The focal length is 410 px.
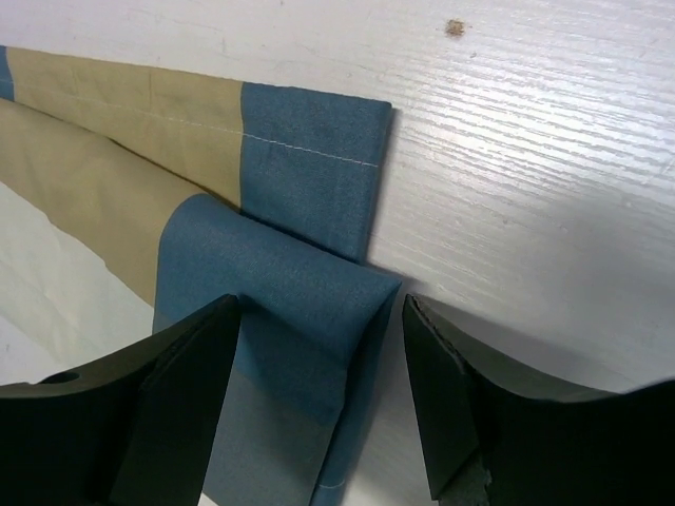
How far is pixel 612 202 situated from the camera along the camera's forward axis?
0.383 ft

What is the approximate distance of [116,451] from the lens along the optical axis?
0.222 ft

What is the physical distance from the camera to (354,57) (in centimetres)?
14.9

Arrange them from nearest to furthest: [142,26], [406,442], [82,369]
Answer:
[82,369] → [406,442] → [142,26]

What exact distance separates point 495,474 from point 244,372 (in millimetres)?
120

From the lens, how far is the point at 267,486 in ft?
0.595

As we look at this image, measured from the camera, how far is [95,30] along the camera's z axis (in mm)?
219

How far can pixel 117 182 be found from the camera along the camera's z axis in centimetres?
19.6

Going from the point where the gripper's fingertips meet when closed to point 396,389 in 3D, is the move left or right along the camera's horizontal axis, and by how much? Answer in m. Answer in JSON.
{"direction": "right", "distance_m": 0.028}

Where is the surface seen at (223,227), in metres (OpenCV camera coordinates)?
(-0.046, -0.013, 0.164)

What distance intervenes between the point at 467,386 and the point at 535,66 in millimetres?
99

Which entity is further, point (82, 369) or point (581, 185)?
point (581, 185)

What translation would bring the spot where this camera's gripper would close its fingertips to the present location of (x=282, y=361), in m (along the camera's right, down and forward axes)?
(-0.015, 0.022, 0.007)

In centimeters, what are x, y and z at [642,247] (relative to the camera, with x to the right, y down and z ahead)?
(8.5, -0.3, 11.4)

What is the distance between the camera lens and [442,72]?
0.444 feet

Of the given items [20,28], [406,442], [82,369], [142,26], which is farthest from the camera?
[20,28]

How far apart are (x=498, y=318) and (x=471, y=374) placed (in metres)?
0.062

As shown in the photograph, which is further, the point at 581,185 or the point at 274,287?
the point at 274,287

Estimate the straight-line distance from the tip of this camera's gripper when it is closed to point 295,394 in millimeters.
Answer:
38

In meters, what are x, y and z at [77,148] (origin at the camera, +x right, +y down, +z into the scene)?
(-0.140, -0.060, 0.219)

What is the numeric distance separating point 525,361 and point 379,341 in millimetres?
49

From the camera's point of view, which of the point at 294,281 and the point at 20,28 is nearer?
the point at 294,281

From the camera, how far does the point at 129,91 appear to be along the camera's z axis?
0.691ft

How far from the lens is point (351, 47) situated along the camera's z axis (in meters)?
0.150

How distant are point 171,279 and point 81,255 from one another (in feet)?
0.369

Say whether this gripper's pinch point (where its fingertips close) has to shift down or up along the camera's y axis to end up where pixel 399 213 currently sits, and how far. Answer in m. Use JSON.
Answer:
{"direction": "up", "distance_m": 0.033}

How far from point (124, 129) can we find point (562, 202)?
0.209 m
